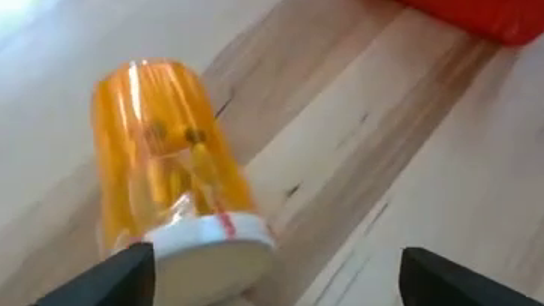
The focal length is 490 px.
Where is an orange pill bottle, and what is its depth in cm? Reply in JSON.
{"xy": [175, 191], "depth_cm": 12.6}
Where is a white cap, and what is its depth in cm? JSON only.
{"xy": [215, 255], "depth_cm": 12.5}
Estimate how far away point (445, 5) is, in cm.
20.8
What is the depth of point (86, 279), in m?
0.084
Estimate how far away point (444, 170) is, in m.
0.182
